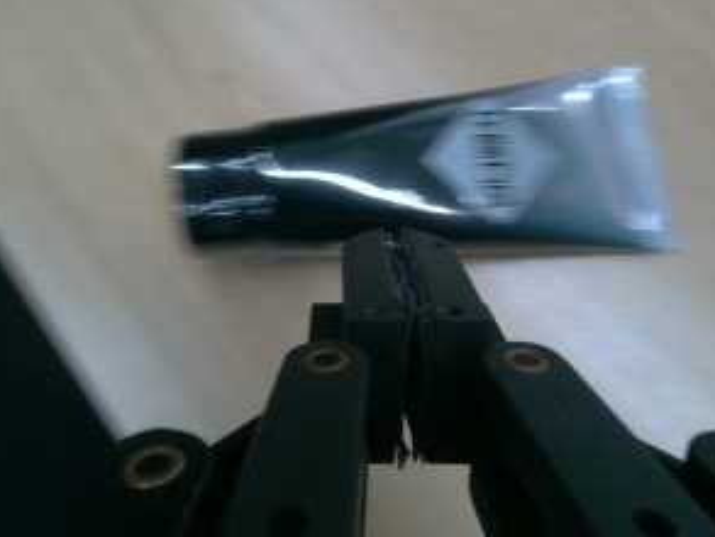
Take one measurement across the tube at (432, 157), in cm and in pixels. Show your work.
Physical size ~ 15.1 cm
Edges: (179, 157), (655, 157)
Size in the image = 655 - 179 = 476 px
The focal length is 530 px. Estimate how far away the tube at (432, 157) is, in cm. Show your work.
Depth = focal length * physical size / size in the image = 530 * 15.1 / 476 = 16.8 cm
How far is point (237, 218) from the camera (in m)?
0.15
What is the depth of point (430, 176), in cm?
15.2
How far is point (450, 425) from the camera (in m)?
0.08
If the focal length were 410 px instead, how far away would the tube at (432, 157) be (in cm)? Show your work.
Depth = focal length * physical size / size in the image = 410 * 15.1 / 476 = 13.0 cm
